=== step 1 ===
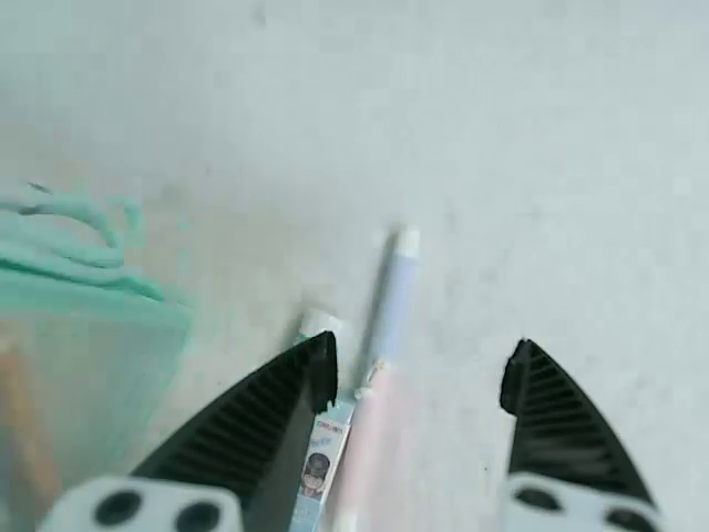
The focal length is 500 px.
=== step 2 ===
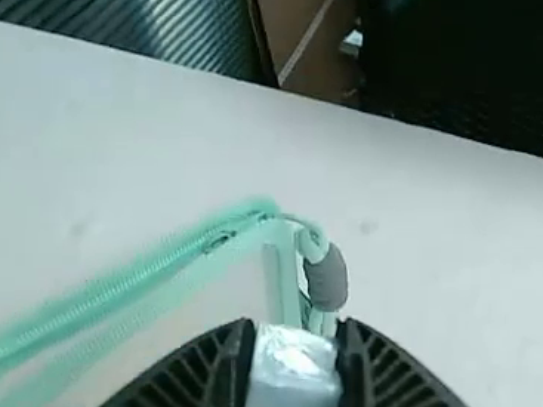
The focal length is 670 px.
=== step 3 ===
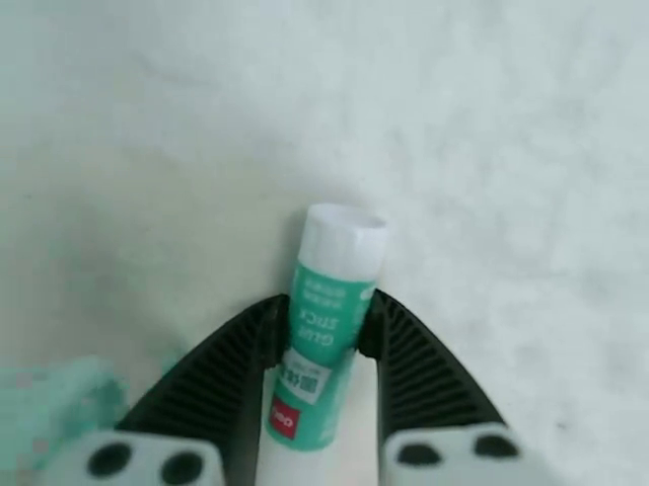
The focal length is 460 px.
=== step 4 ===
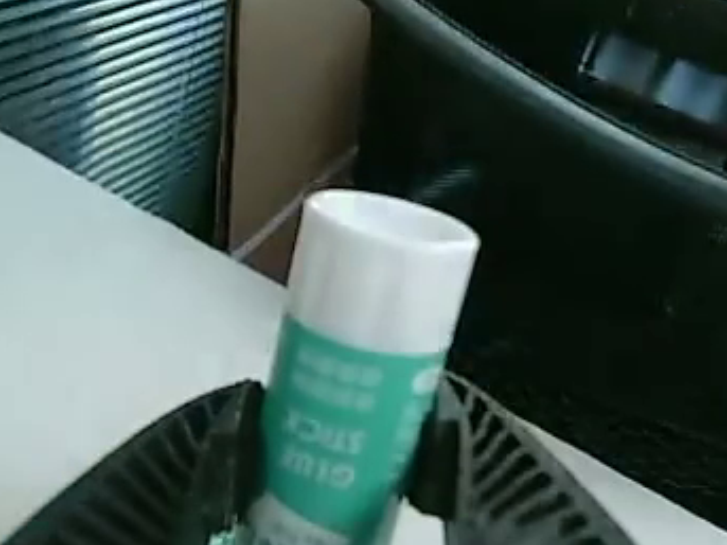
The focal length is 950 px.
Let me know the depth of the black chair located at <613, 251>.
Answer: 661 millimeters.
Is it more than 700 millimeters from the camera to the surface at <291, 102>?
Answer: Yep.
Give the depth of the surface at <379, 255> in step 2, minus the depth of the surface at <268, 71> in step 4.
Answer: -788 millimeters.
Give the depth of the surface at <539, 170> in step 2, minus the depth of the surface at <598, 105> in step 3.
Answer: 399 millimeters.
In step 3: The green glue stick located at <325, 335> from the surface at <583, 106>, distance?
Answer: 98 millimeters.
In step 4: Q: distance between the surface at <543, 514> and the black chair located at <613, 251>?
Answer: 579 millimeters.
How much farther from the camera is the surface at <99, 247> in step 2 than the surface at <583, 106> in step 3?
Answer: 385 millimeters.
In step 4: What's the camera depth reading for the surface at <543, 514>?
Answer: 104 millimeters.
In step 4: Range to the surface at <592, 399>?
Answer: 764 millimeters.
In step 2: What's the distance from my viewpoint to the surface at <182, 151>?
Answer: 576 millimeters.
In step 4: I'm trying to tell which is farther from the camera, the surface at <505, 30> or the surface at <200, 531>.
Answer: The surface at <505, 30>.
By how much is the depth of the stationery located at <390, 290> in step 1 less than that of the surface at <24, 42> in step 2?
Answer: 457 millimeters.
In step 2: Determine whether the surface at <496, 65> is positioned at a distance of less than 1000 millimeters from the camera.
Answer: Yep.
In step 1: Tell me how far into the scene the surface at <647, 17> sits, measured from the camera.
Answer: 252 millimeters.
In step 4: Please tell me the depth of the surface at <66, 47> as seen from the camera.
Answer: 1085 millimeters.
